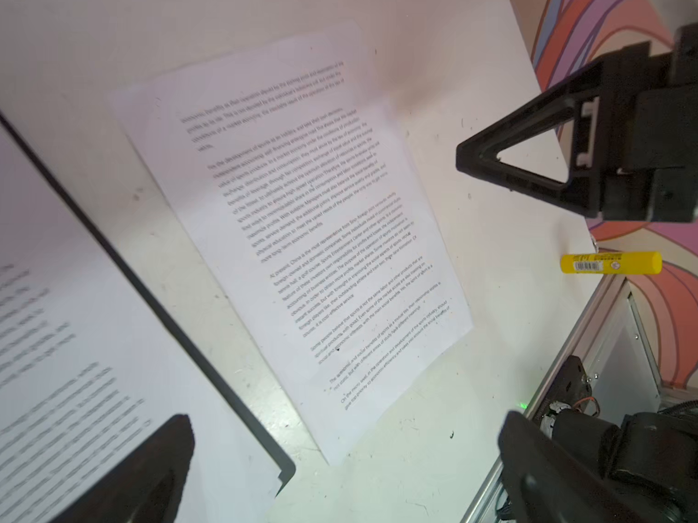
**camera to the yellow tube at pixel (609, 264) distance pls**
about 0.391m

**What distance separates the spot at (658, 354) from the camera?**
about 0.575m

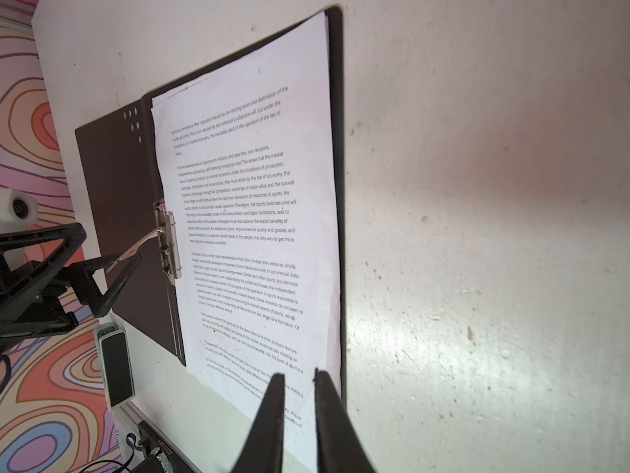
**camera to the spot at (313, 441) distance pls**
about 0.229m

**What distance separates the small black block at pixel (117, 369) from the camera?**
about 0.457m

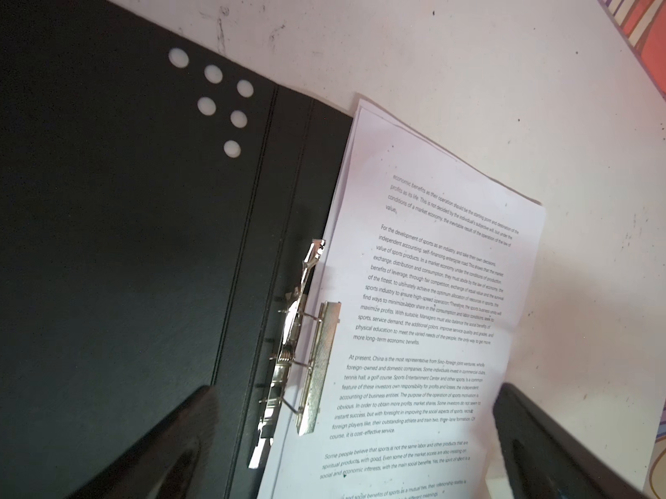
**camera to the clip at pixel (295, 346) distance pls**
about 0.168m

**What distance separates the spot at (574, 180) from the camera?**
about 0.278m

